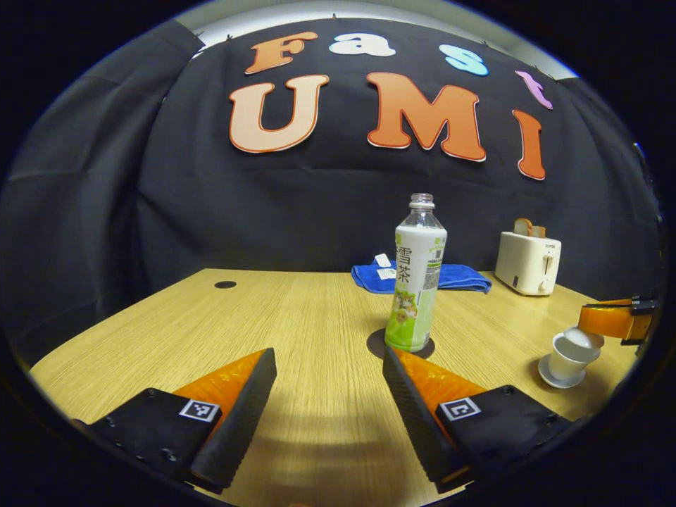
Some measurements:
For this image, is the bottle at x=417, y=276 less than 70 centimeters away from the camera? Write 1 for yes and 0 for no.
1
Say the depth of pixel x=305, y=214.
Approximately 69.7 centimeters.
Next, the distance between pixel x=305, y=214 and the bottle at x=417, y=276.
Around 50.4 centimeters, point to point.
If I'm looking through this camera, how far away is pixel x=174, y=144?
Its depth is about 60.5 centimeters.
Say the depth of pixel x=217, y=291.
51.3 centimeters from the camera.
